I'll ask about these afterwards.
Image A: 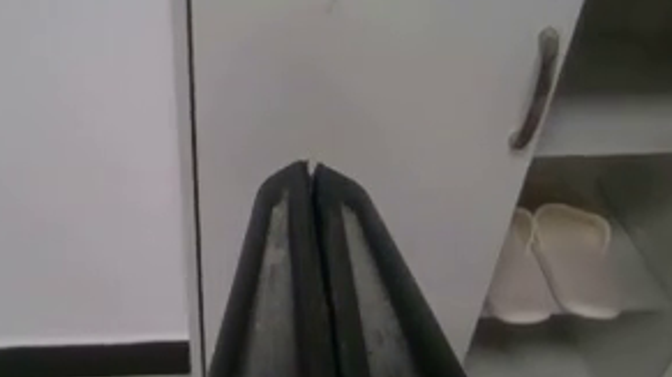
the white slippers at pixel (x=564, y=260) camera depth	846 mm
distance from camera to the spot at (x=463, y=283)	649 mm
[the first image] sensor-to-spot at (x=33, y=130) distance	797 mm
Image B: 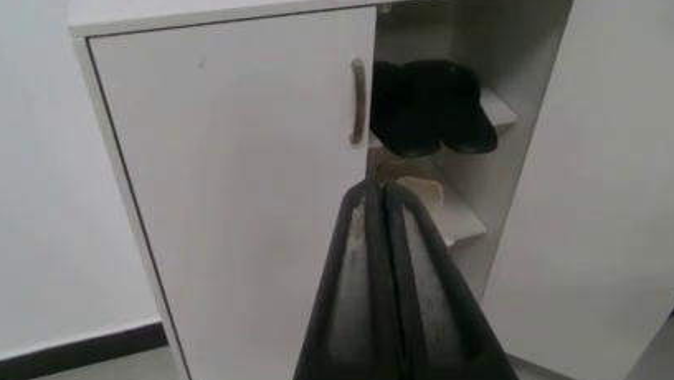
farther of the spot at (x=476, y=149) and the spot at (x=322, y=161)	the spot at (x=476, y=149)
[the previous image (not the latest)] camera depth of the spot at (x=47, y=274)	940 mm
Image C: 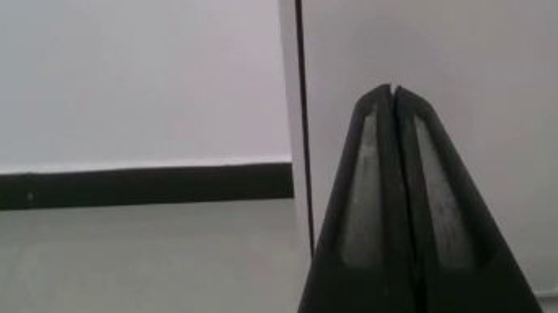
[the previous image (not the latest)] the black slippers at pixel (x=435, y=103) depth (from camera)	717 mm
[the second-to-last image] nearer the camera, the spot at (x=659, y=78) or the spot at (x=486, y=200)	the spot at (x=659, y=78)
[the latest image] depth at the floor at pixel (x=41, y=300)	741 mm
